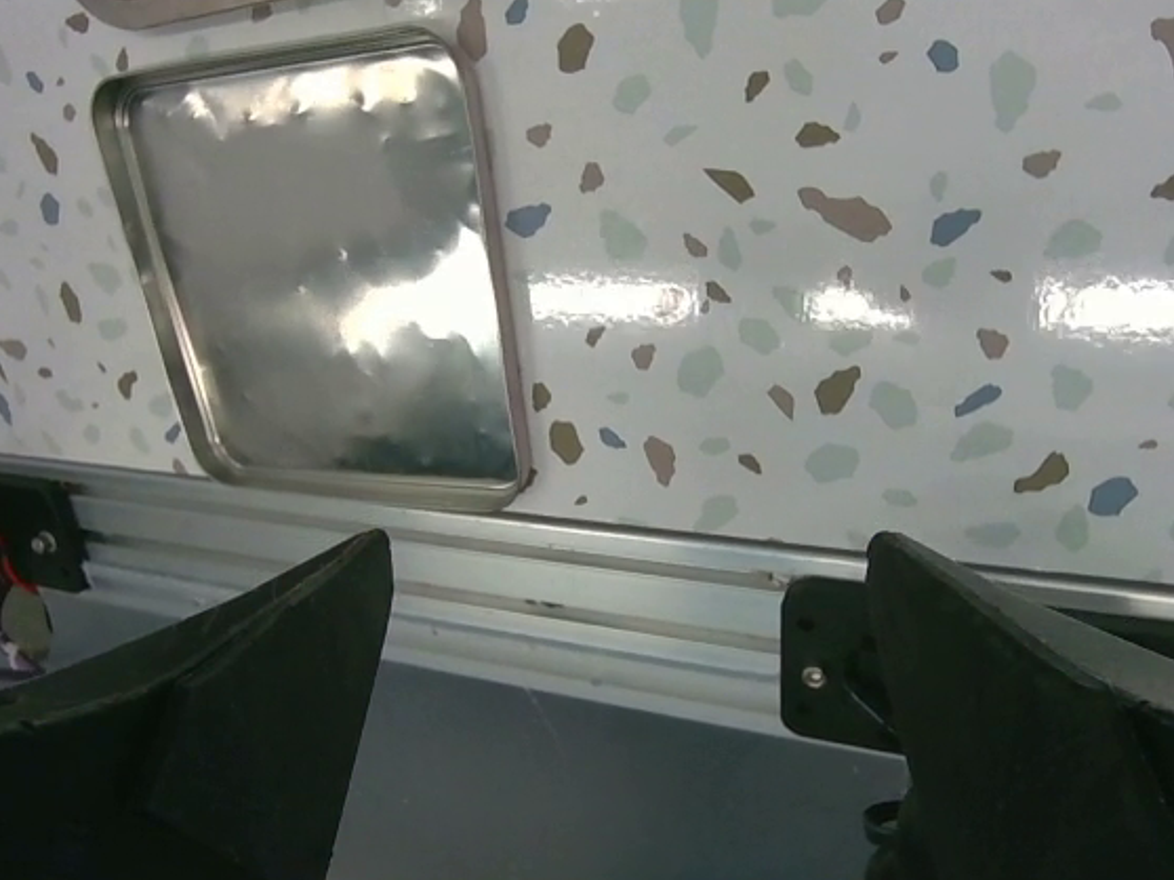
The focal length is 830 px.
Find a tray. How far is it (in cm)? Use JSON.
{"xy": [304, 192], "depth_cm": 33.7}
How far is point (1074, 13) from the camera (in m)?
0.226
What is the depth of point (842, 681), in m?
0.323
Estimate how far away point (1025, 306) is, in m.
0.258
